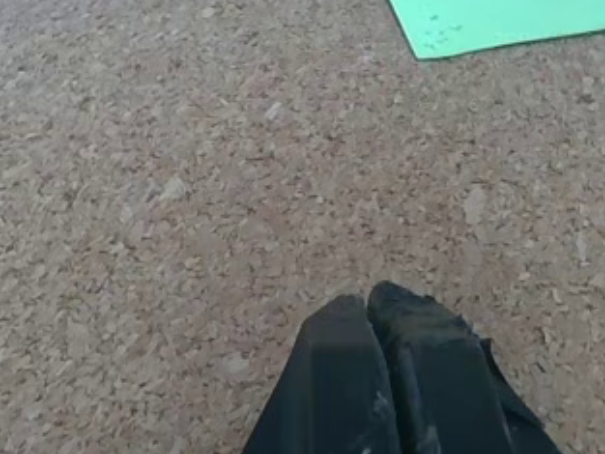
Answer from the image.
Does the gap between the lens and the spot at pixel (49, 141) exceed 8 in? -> no
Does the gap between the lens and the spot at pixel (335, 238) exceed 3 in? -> yes
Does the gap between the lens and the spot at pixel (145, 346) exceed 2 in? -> yes
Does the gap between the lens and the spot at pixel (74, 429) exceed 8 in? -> no
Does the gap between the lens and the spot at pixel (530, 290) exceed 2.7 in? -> yes
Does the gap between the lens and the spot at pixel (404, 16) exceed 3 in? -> yes
